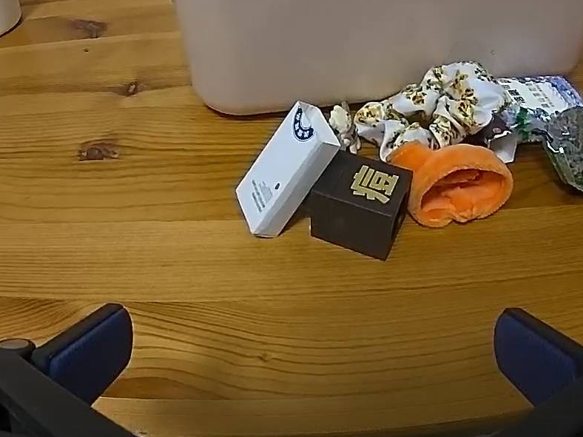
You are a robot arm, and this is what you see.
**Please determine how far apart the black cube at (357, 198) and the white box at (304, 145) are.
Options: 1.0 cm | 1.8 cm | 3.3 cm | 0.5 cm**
3.3 cm

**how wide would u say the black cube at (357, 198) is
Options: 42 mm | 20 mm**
42 mm

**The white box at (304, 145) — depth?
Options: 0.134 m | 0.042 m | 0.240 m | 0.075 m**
0.240 m

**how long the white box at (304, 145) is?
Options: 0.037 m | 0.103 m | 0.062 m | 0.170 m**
0.062 m

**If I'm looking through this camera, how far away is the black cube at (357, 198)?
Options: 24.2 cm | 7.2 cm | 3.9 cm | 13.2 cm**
24.2 cm

